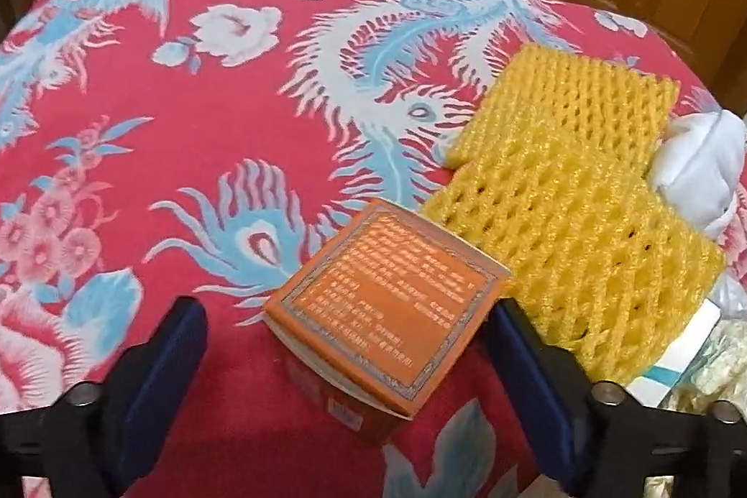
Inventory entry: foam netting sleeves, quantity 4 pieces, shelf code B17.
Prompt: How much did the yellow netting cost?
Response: The photo can't tell me that.

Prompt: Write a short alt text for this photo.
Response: A small printed box sits between gripper fingers on a patterned cloth, beside some yellow foam netting.

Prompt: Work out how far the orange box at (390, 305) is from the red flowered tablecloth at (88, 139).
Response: 17.0 centimeters

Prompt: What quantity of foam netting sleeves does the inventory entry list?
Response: 4 pieces

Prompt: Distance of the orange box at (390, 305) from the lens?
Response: 10.4 centimeters

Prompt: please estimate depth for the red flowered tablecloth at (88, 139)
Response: 18.9 centimeters

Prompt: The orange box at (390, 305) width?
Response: 4.4 centimeters

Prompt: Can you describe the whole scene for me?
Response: A surface is covered with a red cloth patterned with white, pink and blue flowers and feathery bird designs. An orange box with printed text sits between two dark gripper fingers. To the right are pieces of yellow netting, with some white items at the edge of the view.

